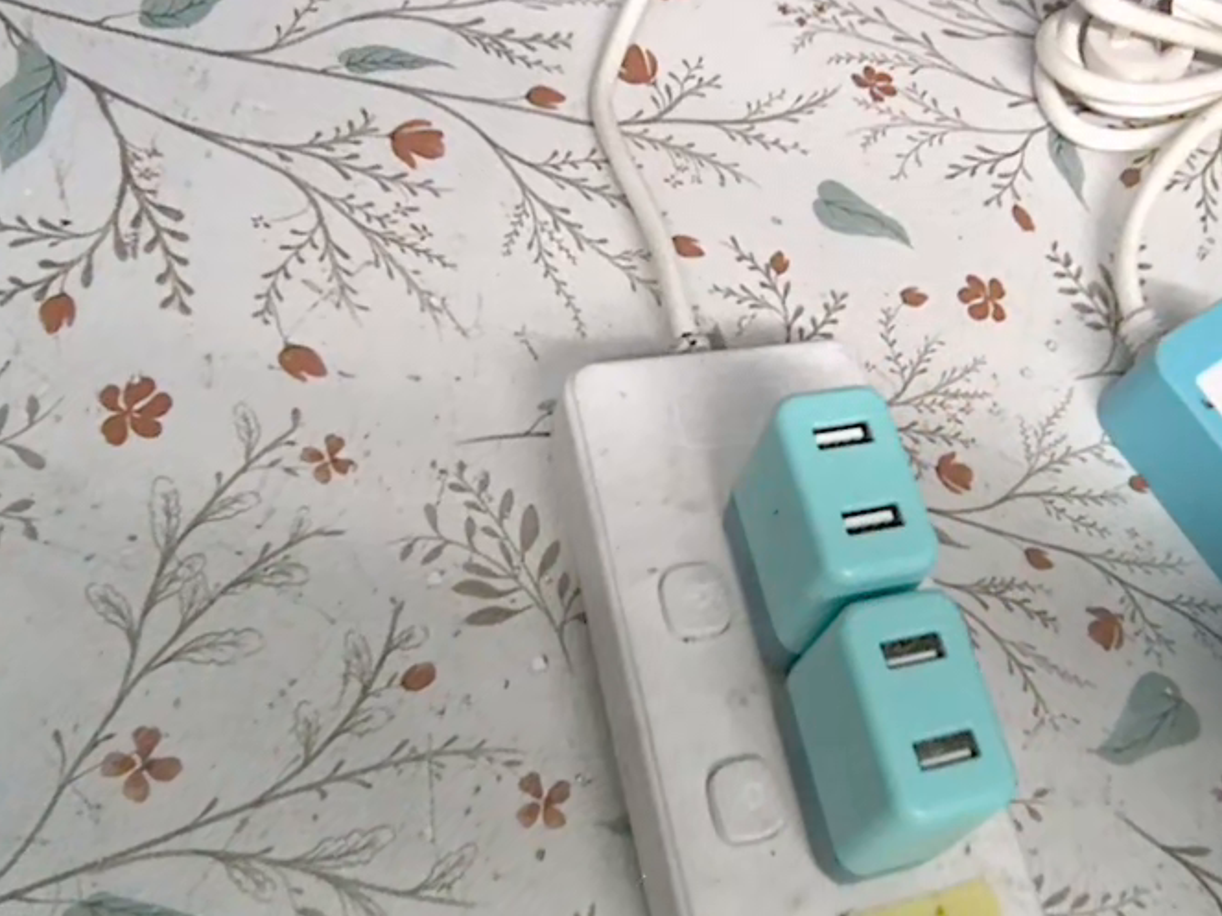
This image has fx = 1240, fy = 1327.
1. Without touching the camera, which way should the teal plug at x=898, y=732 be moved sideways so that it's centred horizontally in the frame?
left
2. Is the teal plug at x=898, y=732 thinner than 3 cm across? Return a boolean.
false
